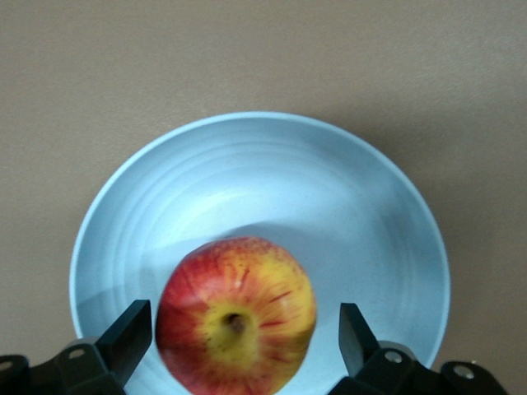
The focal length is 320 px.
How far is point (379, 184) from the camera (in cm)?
16.7
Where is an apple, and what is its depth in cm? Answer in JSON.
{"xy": [236, 313], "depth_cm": 13.3}
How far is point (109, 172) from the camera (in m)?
0.184
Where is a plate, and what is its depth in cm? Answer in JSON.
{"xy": [291, 180], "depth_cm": 17.6}
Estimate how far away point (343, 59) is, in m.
0.172
